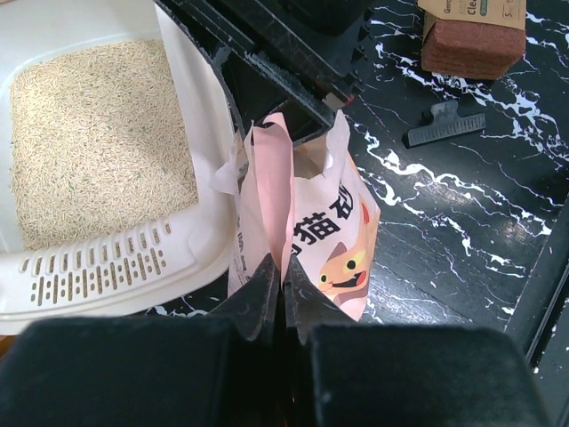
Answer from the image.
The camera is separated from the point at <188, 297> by 38.7 centimeters.
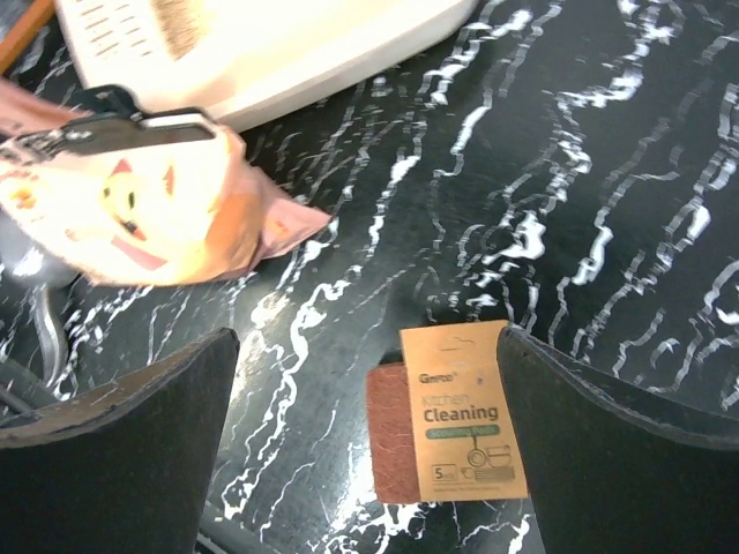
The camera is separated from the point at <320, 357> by 40.6 centimeters.
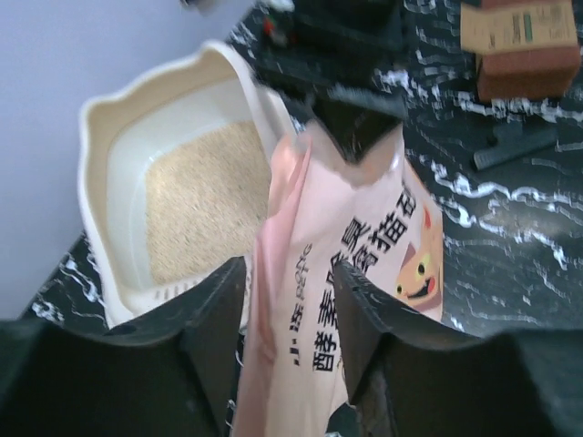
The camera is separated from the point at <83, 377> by 4.3 centimeters.
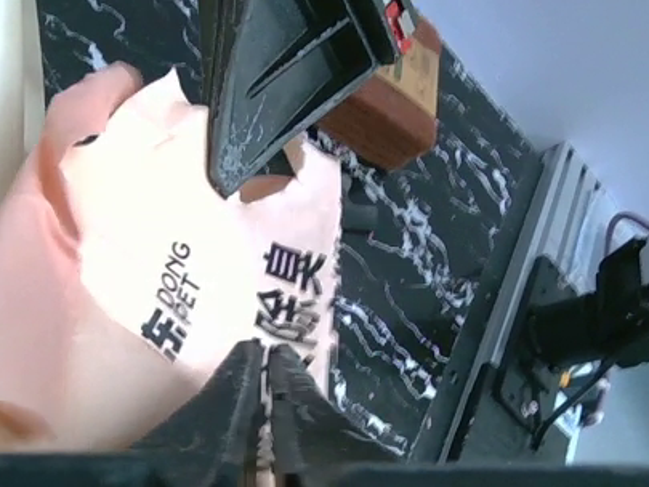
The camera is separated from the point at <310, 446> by 8.2 centimeters.
